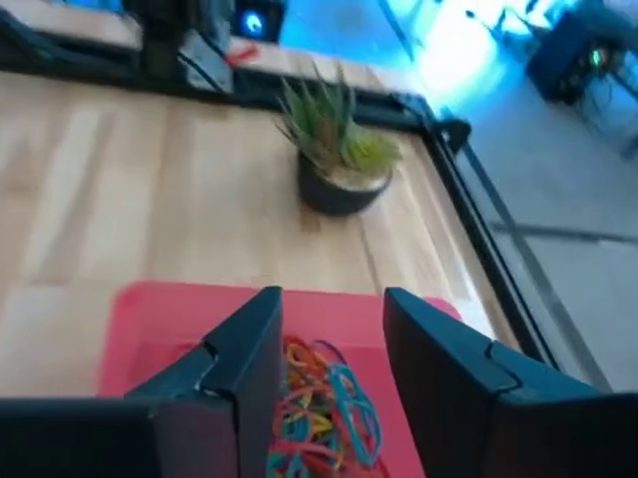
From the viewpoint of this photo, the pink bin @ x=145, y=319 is 304 millimeters away.
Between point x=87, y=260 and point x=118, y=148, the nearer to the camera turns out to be point x=87, y=260.
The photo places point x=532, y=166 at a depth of 2411 millimeters.
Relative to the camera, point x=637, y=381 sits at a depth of 1622 millimeters.
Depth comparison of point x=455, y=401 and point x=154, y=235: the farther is point x=154, y=235.
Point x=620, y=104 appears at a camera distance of 3178 millimeters.
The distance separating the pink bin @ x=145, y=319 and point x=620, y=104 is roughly 3821 millimeters.
